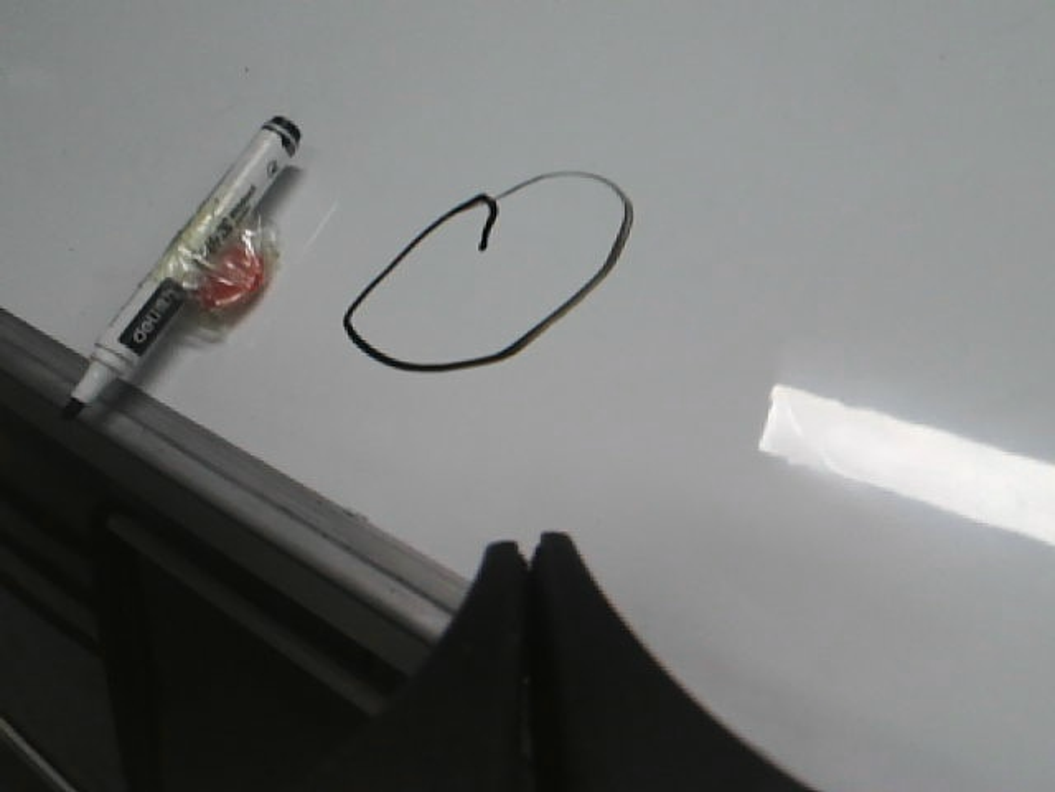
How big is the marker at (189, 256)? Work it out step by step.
Real span: about 13.5 cm
Endpoints: (70, 416), (291, 122)
Span in pixels = sqrt((291 - 70)^2 + (416 - 122)^2) = 368 px
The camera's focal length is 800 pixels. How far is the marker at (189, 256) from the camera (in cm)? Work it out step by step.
Depth = focal length * real span / span in pixels = 800 * 13.5 / 368 = 29.3 cm
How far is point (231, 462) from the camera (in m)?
0.270
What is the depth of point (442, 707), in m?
0.074
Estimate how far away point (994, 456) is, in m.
0.222
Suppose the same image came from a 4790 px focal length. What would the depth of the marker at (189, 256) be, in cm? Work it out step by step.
Depth = focal length * real span / span in pixels = 4790 * 13.5 / 368 = 175.7 cm
